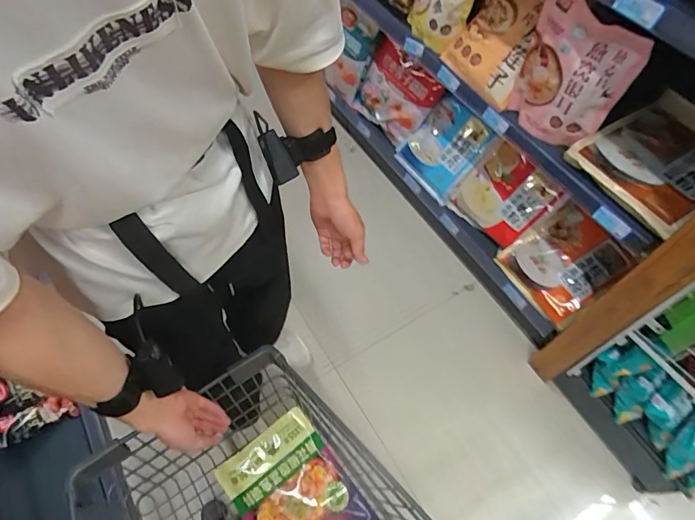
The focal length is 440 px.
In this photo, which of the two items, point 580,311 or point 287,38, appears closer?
point 287,38

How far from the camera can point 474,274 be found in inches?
65.49

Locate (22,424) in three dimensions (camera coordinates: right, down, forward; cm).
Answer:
(-82.8, 42.1, 112.7)

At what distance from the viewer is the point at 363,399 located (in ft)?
4.479

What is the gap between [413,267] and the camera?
1729mm

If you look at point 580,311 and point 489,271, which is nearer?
point 580,311

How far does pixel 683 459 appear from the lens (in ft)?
3.519

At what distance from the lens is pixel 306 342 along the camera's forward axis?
148.3cm

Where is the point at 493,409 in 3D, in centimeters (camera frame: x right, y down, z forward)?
(48.1, 49.2, 145.3)

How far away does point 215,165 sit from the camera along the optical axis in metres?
0.549

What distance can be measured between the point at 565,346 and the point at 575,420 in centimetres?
26.9

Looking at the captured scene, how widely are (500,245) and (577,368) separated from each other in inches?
17.13

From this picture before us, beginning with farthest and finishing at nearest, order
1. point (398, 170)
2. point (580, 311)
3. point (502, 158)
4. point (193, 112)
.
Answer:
point (398, 170) > point (502, 158) > point (580, 311) > point (193, 112)

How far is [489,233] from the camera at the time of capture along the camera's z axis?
4.834 feet

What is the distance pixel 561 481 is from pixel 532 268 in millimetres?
623

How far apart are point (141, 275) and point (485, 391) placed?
1.256 m

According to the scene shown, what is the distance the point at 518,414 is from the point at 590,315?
0.468 meters

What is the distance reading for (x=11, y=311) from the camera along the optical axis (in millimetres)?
401

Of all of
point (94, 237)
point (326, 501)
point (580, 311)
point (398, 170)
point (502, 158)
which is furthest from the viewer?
point (398, 170)

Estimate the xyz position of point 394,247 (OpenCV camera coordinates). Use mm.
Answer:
(186, -49, 1768)

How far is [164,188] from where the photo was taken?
0.436 meters

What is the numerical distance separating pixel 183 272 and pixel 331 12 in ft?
1.175

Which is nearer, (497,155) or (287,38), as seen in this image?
(287,38)
